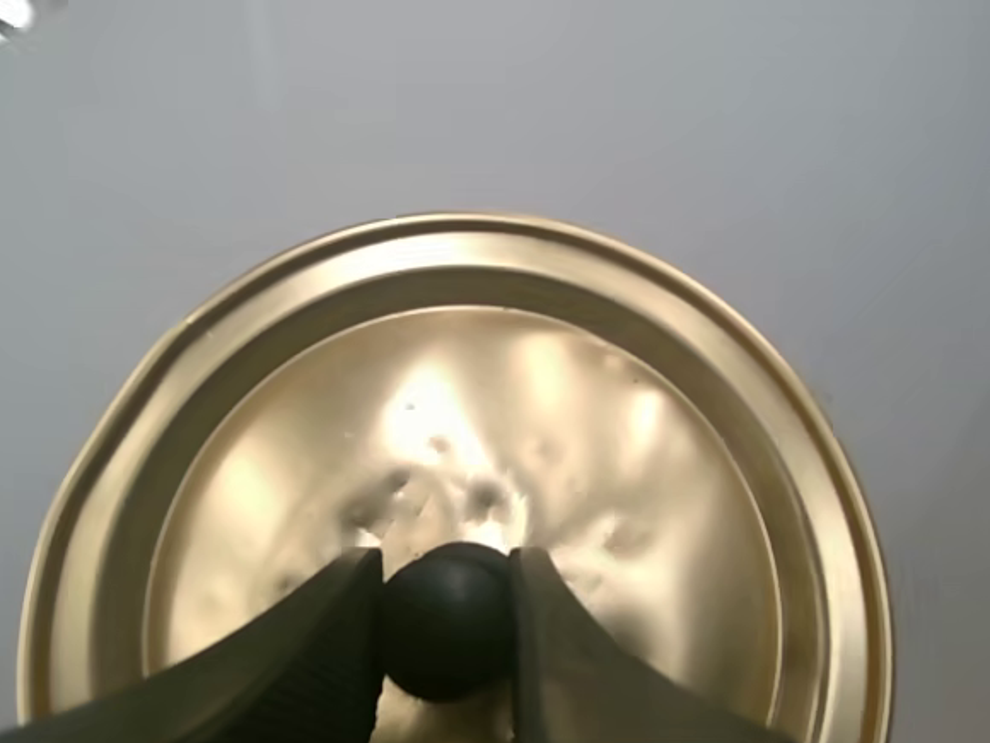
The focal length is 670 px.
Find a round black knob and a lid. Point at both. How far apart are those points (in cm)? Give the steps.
Round black knob: at (446, 605), depth: about 11.5 cm
Lid: at (420, 383), depth: about 14.5 cm
Difference in the image plane: about 4.0 cm
Depth difference = 14.5 - 11.5 = 3.0 cm
Total distance = sqrt(difference in the image plane^2 + depth difference^2) = sqrt(4.0^2 + 3.0^2) = 5.0 cm
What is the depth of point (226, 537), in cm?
14.3
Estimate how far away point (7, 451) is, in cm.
33.2
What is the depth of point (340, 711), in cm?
9.7
